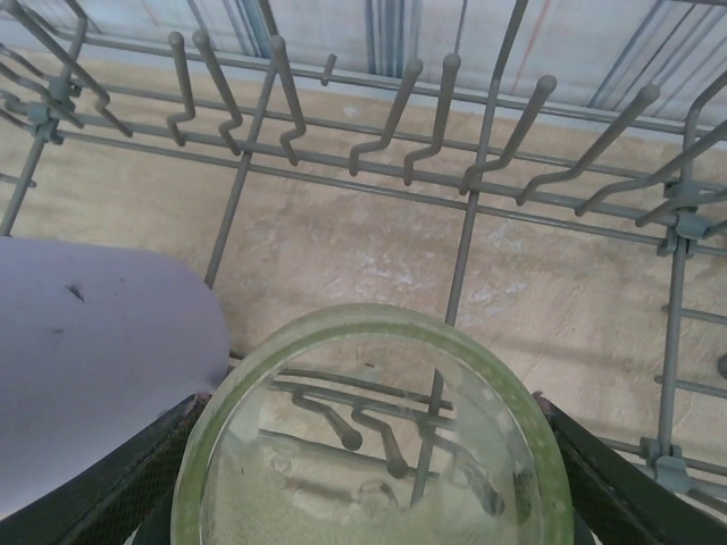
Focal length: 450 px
Depth order question: does point (216, 385) come after point (620, 36) going away from the camera?
=> No.
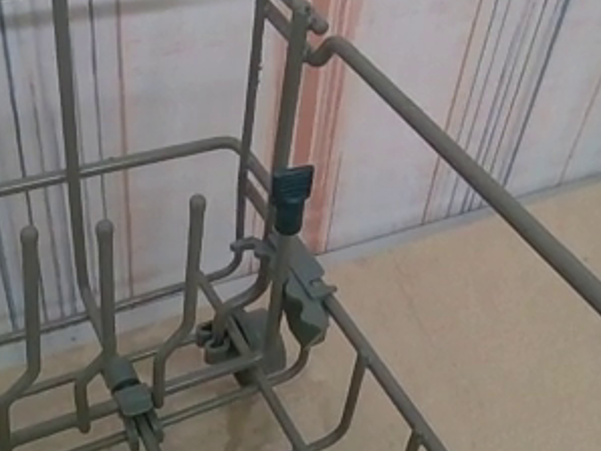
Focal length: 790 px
Depth order question: does point (549, 238) come after point (466, 331) going away from the camera?
=> No.
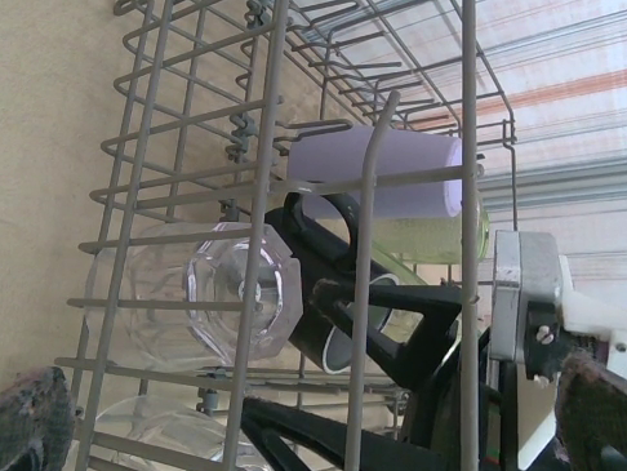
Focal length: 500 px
Depth order question: does point (619, 47) come after point (330, 435) going away from the camera?
=> Yes.
